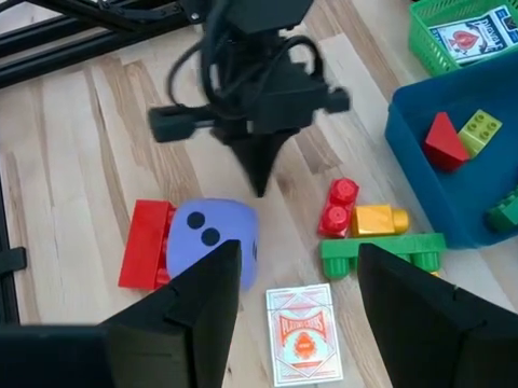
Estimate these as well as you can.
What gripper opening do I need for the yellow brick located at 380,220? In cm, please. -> 3.2 cm
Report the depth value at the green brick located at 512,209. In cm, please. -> 36.5 cm
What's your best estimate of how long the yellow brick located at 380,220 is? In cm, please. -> 6.0 cm
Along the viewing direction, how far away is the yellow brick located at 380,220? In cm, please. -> 36.9 cm
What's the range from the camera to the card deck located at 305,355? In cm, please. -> 33.9 cm
